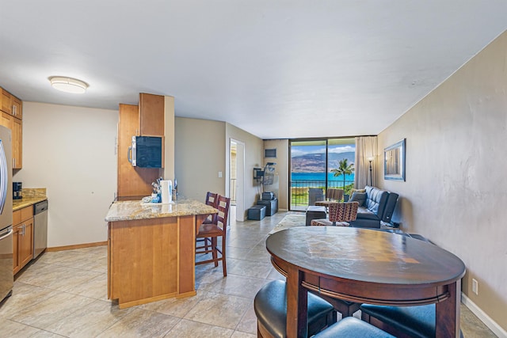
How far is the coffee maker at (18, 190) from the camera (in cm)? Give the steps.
Endpoints: (17, 181), (17, 199)
Physical size: about 26.0 cm
Size in pixels = 199 - 181 = 18 px
Focal length: about 240 px
Distance from the camera = focal length * physical size / size in pixels = 240 * 26.0 / 18 = 346.7 cm
